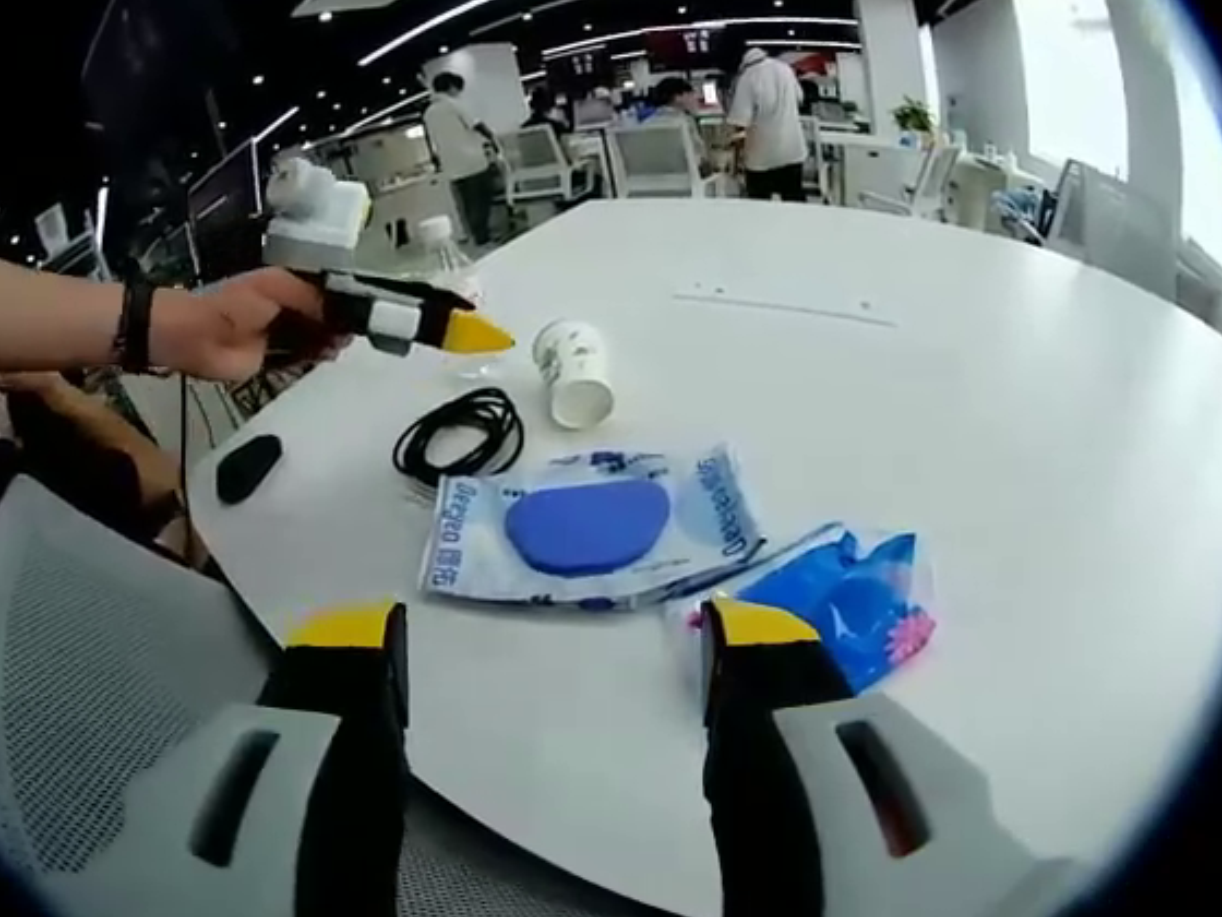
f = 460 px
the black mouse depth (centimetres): 43
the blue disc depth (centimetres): 29
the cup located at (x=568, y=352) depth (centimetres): 38
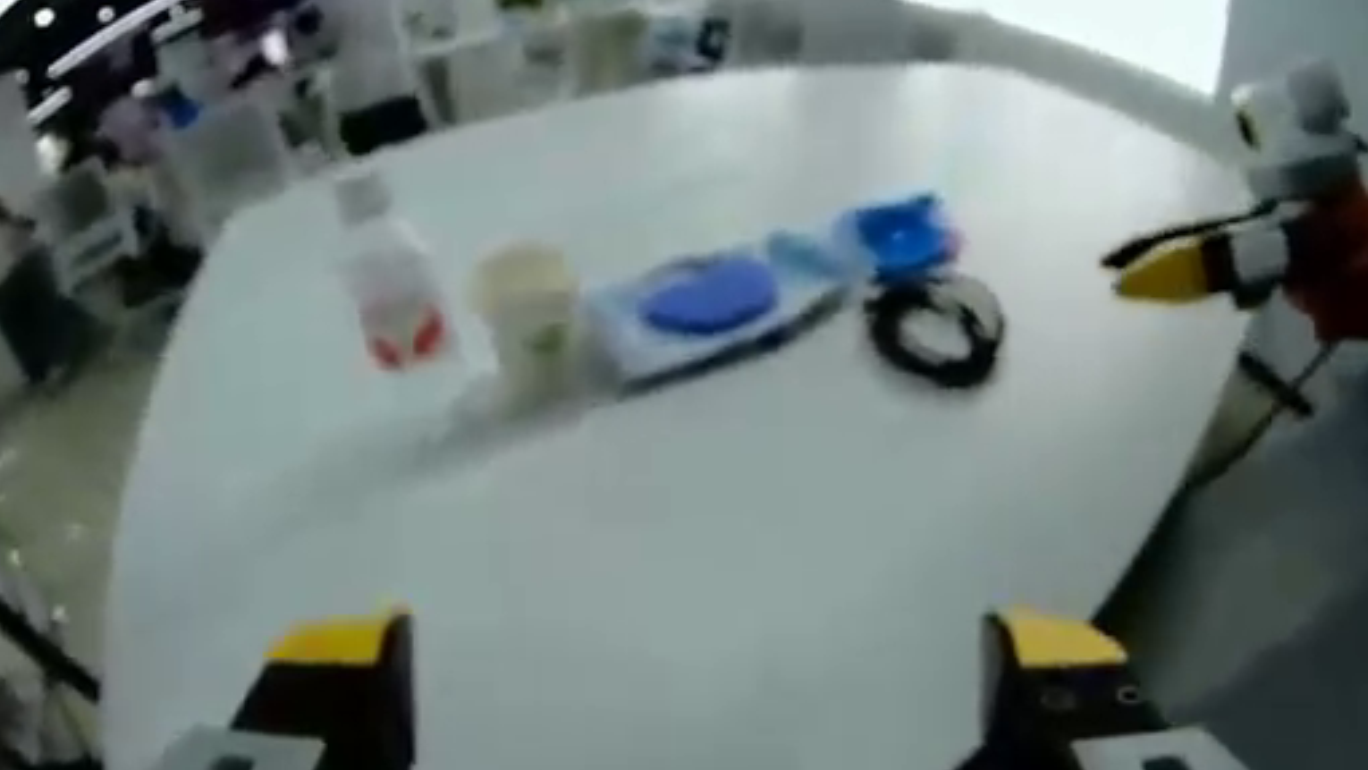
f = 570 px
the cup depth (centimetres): 33
